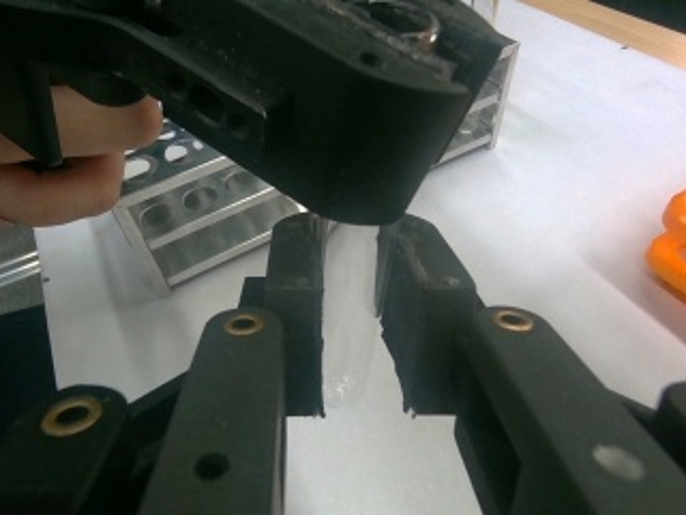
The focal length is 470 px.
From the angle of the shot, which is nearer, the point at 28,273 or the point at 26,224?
the point at 26,224

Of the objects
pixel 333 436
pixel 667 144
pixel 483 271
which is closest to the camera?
pixel 333 436

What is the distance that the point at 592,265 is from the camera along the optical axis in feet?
0.848

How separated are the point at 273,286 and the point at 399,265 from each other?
2.5 centimetres

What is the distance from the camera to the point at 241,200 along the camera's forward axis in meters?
0.243

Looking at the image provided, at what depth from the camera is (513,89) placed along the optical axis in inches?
14.97

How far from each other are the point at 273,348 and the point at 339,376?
4.0 centimetres

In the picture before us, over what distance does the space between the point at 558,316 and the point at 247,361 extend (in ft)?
0.693

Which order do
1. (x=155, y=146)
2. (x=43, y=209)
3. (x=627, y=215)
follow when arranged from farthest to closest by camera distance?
(x=627, y=215) > (x=155, y=146) > (x=43, y=209)

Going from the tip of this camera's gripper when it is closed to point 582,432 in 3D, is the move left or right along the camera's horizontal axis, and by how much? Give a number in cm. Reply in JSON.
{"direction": "right", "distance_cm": 2.4}

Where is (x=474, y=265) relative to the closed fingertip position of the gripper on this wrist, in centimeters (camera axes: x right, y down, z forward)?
(7.0, -0.2, 14.9)

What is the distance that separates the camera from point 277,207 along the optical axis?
271 mm

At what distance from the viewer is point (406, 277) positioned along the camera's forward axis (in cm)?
8.5

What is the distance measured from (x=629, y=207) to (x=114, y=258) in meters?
0.311

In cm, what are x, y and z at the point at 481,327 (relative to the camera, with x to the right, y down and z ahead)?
(2.2, 1.1, 7.4)

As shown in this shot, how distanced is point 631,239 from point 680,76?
0.665 ft

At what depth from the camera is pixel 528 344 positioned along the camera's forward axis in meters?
0.070

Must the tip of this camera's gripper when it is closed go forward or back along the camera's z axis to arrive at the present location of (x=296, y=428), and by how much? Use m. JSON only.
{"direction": "forward", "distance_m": 0.091}

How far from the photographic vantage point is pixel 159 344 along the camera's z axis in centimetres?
23.5

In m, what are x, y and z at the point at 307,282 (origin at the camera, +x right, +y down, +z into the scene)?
(-0.006, 0.004, 0.078)

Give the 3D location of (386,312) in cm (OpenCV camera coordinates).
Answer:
(0.9, 1.1, 9.6)

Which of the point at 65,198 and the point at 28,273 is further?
the point at 28,273

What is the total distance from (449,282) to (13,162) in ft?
0.380

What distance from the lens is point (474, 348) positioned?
0.074 metres

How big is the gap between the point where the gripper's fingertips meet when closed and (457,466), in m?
0.119

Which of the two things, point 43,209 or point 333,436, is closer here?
point 43,209

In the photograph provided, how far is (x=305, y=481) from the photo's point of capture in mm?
188
